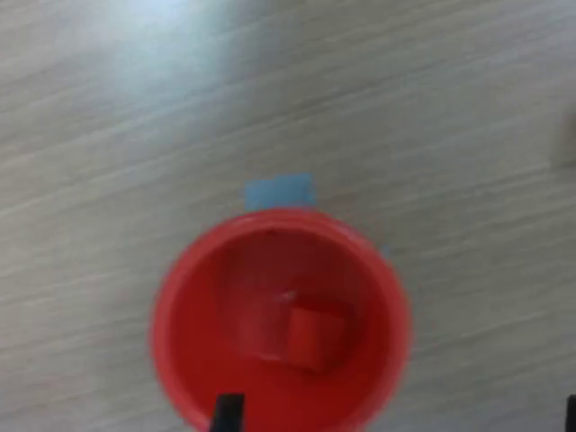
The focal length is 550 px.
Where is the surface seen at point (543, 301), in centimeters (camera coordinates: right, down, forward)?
(12.5, 4.1, 27.2)

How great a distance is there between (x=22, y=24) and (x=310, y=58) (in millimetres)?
134

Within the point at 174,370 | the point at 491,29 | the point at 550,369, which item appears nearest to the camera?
the point at 174,370

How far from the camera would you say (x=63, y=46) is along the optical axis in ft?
0.851

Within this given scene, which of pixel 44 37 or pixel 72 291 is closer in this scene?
pixel 44 37

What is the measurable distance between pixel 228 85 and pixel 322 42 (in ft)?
0.158

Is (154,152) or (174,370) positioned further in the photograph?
(154,152)

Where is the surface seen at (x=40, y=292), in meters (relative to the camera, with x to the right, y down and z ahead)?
(-0.125, 0.038, 0.282)

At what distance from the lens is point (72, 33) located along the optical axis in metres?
0.258

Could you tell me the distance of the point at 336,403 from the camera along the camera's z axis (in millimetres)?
227

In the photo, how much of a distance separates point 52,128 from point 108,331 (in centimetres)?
10.5

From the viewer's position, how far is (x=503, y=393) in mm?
281

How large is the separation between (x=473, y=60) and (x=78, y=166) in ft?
0.634

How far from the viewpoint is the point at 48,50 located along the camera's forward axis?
10.24 inches

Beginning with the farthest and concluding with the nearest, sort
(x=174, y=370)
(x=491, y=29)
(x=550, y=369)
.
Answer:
(x=550, y=369), (x=491, y=29), (x=174, y=370)

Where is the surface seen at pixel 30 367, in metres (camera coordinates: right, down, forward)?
(-0.134, 0.078, 0.289)

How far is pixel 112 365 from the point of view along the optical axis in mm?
287

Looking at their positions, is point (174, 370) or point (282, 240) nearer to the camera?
point (174, 370)

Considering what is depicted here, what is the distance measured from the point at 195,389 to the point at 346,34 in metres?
0.168

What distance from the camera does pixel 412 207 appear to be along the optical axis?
0.874 ft

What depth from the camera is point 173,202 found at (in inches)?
10.66

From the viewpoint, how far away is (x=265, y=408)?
0.764 ft

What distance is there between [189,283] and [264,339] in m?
0.074
